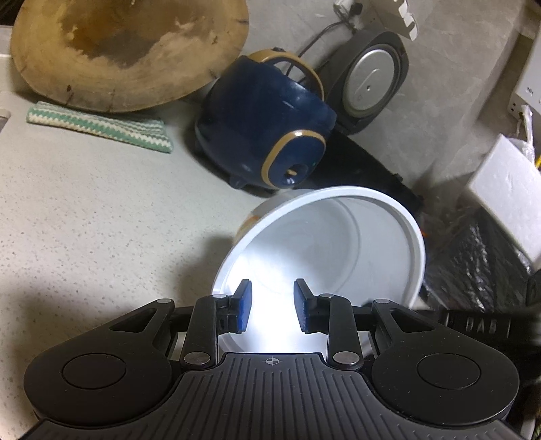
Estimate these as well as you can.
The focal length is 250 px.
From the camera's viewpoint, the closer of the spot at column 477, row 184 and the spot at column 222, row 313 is the spot at column 222, row 313.
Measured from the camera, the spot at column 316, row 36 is 47.8 cm away.
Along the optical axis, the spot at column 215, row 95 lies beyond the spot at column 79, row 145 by 10.4 cm.
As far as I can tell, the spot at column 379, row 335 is 7.8 cm from the camera.
